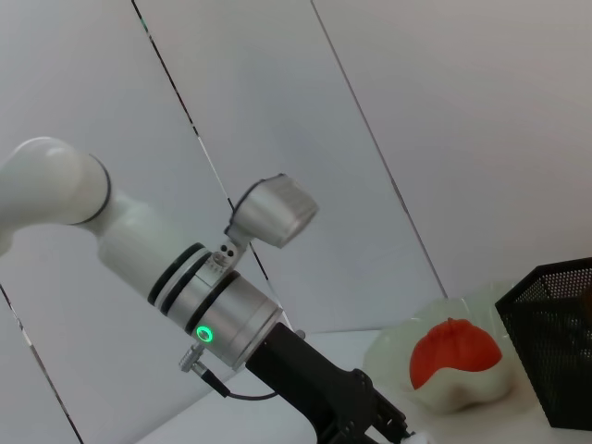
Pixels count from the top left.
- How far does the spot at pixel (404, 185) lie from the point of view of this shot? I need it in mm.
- roughly 711 mm
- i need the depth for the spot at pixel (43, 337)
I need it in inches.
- roughly 34.4 in
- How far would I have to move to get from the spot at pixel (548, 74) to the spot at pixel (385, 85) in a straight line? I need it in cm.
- roughly 19.7 cm
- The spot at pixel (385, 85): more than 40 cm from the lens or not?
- yes
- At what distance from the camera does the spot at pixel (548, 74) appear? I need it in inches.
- roughly 20.8 in
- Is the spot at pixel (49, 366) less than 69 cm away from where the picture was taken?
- no
